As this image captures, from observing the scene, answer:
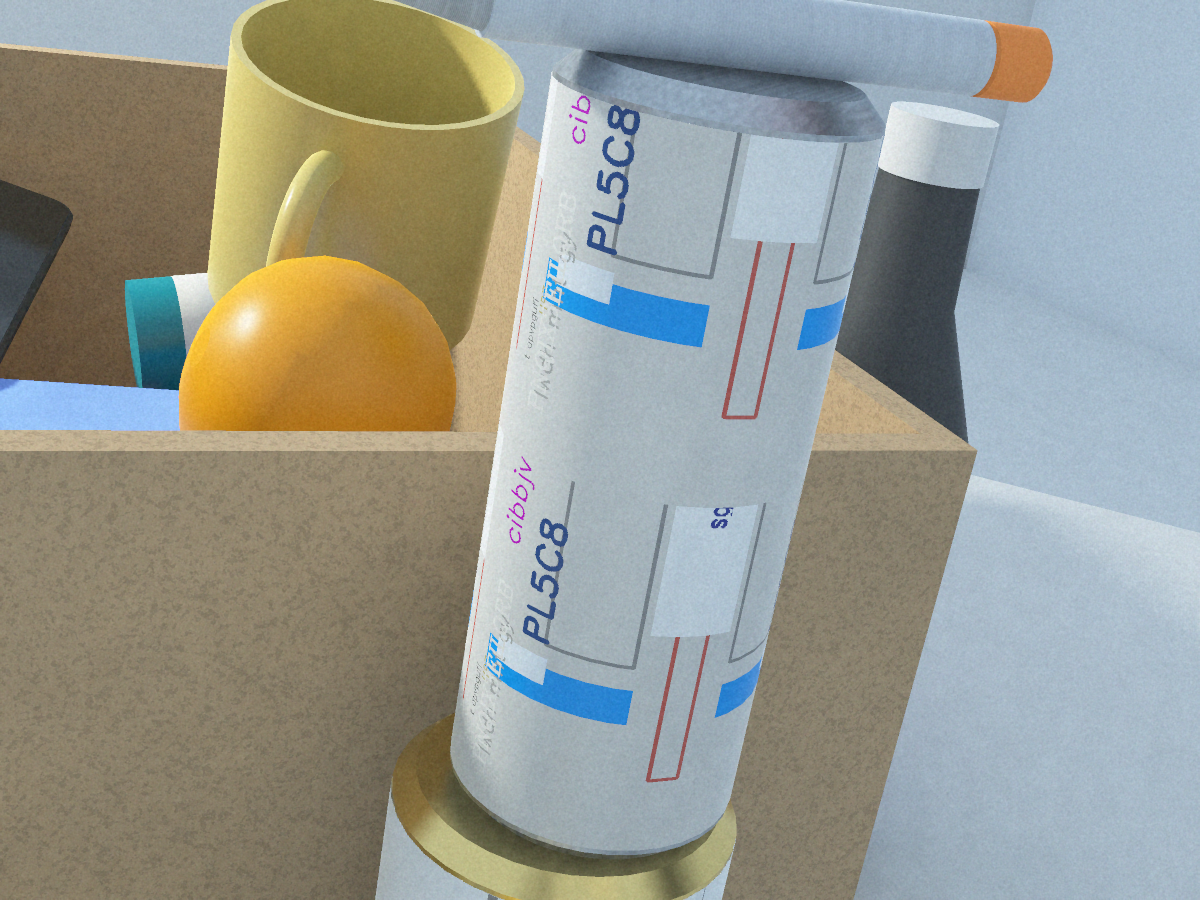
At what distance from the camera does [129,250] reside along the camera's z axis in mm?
656

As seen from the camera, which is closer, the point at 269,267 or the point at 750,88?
the point at 750,88

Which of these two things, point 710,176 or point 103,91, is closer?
point 710,176

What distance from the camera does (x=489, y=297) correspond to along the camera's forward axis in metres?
0.632

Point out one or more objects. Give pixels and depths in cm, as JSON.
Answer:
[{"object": "can", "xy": [654, 440], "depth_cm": 23.7}]

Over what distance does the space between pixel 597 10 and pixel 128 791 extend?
0.182 meters

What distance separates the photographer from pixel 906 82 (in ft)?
0.825

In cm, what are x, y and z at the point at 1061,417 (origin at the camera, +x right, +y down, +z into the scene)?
(94.1, -6.6, 315.4)

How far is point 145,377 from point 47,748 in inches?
9.26

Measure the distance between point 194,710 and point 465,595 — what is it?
0.058m

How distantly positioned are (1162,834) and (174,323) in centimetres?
38.0

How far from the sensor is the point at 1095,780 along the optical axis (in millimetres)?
563

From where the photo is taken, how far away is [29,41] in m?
2.698

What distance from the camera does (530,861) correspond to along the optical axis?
267 millimetres

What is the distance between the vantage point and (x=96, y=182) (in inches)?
25.18

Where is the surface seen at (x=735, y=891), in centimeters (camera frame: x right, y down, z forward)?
(3.4, 11.0, 38.7)

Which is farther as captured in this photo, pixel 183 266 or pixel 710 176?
pixel 183 266

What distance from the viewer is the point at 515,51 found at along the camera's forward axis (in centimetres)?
322.5
